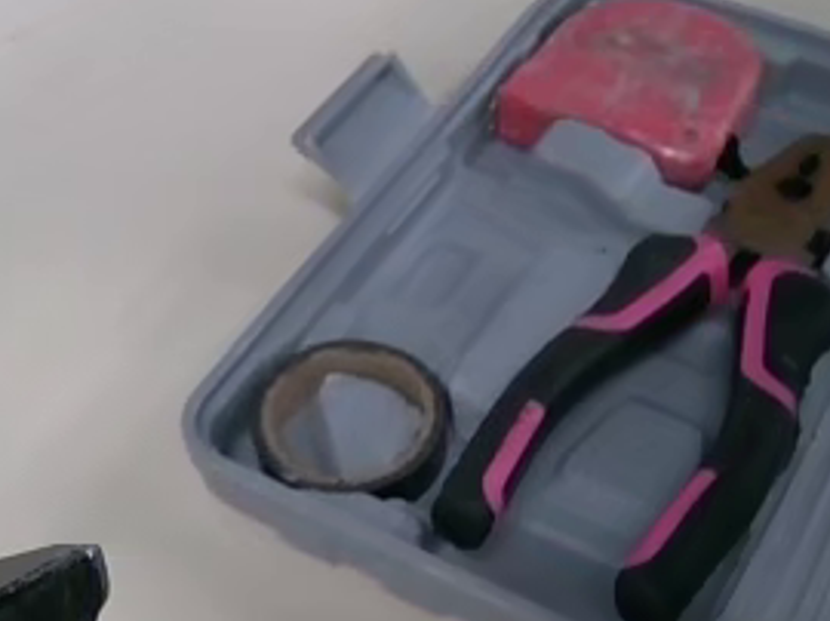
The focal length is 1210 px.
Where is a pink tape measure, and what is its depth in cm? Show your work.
Pixel: (637, 69)
Edge pixels: (531, 55), (751, 112)
Size in pixels = sqrt((751 - 531)^2 + (112 - 55)^2) = 227 px
Real size: about 6.1 cm
Distance = focal length * real size / size in pixels = 1210 * 6.1 / 227 = 32.5 cm
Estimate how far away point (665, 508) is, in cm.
25.1
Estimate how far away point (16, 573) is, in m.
0.086
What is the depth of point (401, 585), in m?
0.241
